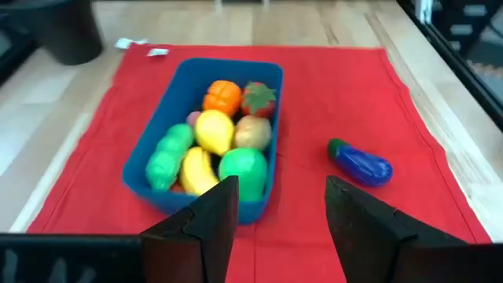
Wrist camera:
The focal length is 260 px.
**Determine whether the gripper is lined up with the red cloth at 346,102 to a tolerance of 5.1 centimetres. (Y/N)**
N

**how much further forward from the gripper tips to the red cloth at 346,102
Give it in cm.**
26.0

